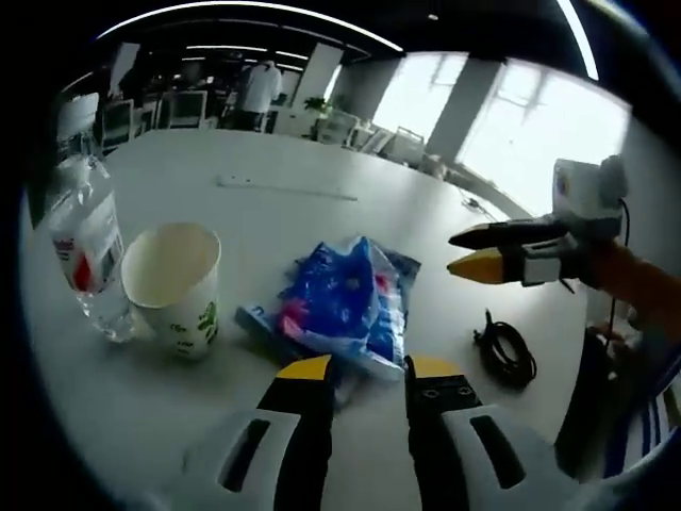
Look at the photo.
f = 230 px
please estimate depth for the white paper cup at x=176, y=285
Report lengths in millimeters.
127 mm from the camera.

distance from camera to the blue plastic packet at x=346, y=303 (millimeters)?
Roughly 185 mm.

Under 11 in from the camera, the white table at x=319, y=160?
no

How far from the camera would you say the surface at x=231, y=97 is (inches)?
77 in from the camera.

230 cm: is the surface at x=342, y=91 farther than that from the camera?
yes

